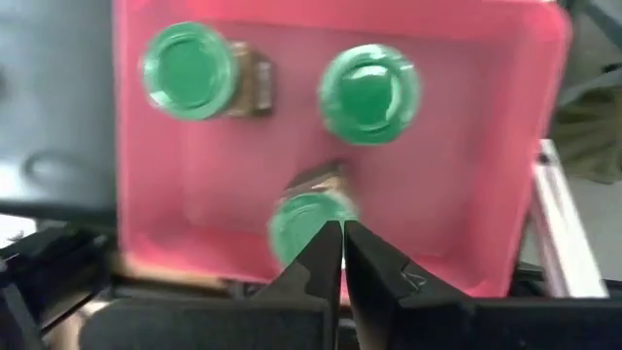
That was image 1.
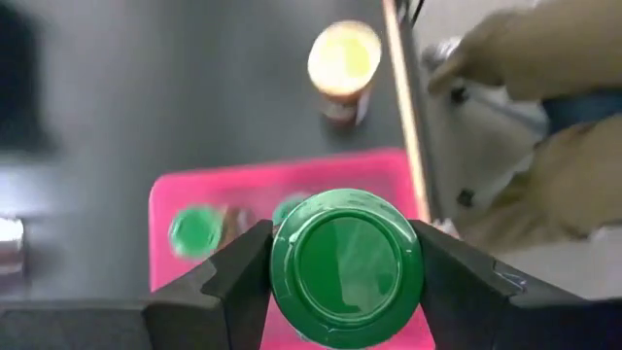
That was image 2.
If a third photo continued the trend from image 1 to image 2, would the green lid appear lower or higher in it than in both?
lower
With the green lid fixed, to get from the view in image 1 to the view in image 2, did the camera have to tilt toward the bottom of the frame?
no
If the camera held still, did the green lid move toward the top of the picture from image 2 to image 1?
yes
